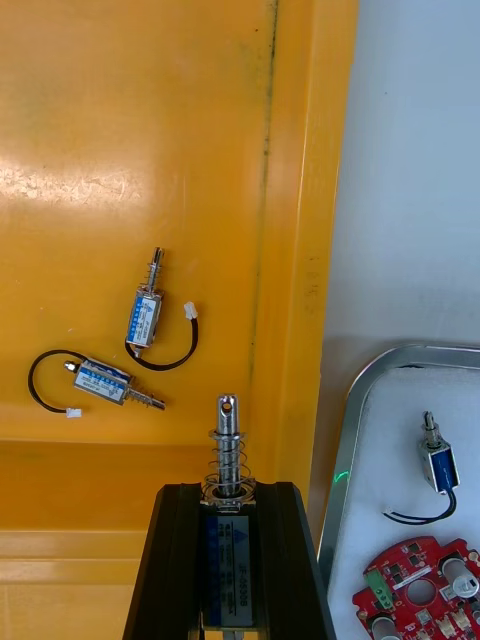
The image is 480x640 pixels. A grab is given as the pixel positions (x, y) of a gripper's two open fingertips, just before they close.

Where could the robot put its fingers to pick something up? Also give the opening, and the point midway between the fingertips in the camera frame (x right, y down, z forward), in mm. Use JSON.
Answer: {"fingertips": [[113, 412], [137, 356]], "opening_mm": 37, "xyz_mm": [-61, 43, 227]}

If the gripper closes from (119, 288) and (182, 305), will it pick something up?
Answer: Yes

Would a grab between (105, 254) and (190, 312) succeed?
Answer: No

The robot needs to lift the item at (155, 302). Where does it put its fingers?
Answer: [[117, 287], [183, 301]]

